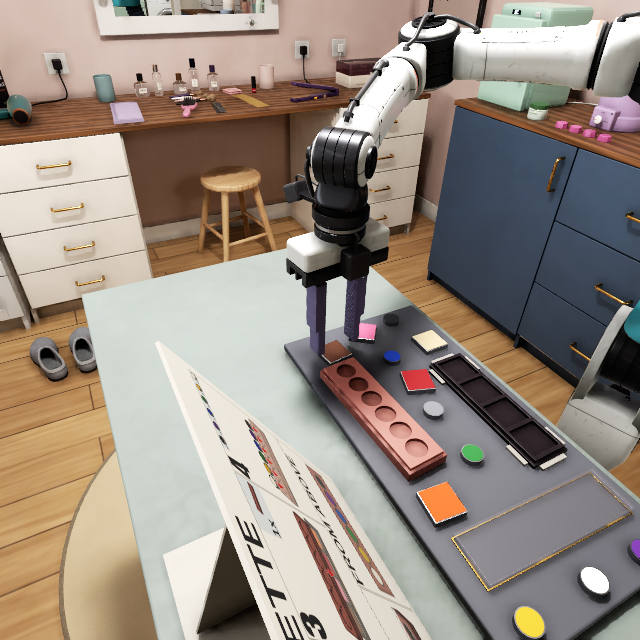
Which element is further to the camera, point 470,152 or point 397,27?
point 397,27

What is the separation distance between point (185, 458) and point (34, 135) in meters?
1.655

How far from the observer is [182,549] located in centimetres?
49.0

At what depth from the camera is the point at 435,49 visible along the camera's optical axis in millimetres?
667

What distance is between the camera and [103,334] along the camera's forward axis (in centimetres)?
76.9

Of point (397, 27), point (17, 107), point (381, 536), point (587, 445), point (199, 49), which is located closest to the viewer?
point (381, 536)

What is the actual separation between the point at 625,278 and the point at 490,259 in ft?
1.864

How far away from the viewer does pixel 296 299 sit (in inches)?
33.77

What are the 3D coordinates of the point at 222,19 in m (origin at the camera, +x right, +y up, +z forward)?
(-0.458, 1.411, 2.267)

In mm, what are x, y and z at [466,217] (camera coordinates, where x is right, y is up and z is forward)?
(628, 439, 2071)

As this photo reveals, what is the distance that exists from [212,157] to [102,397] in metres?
1.469

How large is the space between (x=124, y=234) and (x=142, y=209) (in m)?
0.604

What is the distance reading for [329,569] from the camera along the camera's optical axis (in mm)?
315

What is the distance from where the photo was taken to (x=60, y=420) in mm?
1682

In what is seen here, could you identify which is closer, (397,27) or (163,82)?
(163,82)

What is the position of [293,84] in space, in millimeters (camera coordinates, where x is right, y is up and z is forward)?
(-118, 1050, 2154)

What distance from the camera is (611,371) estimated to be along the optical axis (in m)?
0.839

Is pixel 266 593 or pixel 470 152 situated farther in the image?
pixel 470 152

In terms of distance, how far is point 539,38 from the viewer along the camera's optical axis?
0.624 meters

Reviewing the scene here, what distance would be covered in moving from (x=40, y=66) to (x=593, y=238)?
230.6 centimetres

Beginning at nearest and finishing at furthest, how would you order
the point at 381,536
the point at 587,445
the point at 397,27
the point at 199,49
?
the point at 381,536 → the point at 587,445 → the point at 199,49 → the point at 397,27

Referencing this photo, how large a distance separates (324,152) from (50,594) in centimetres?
132.0

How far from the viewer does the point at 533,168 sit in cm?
170.7
